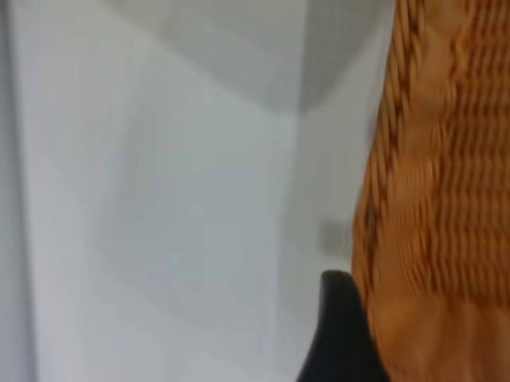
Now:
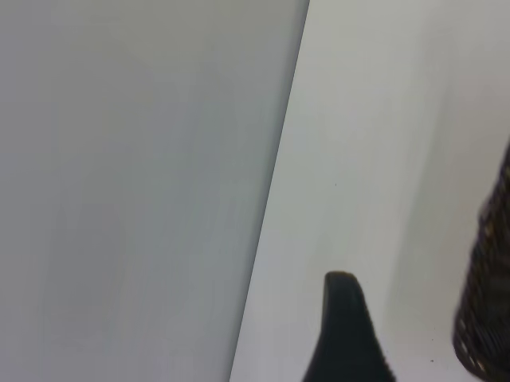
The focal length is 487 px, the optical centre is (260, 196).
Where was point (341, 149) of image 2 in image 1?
[115, 73]
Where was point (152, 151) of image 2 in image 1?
out of view
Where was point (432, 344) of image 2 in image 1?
[296, 349]
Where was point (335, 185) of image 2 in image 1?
[119, 133]
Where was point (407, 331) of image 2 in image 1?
[260, 336]
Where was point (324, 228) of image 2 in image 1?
[116, 204]
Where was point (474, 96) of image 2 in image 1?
out of view
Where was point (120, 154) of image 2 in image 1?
out of view
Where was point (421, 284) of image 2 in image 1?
[269, 268]
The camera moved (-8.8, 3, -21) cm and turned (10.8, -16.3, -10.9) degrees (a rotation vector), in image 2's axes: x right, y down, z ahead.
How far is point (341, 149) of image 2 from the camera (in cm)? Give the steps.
Match in image 1: (115, 73)
Lens distortion: small
Without the rotation = (115, 73) rotated by (-10.8, 16.3, 10.9) degrees = (275, 159)
Parallax in x = 275 - 341 = -66 px
Pixels from centre = 275 - 260 = 15 px
Depth = (focal length · move right - pixels from centre · move ahead) / parallax = (487 · (-8.8) - 15 · (-21)) / (-66) = (-4285.6 - (-315)) / (-66) = -3970.6 / (-66) = 60.2 cm
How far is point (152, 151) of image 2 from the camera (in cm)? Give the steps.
Match in image 1: out of view, so can't triangulate
Depth by eye ≈ 59.4 cm
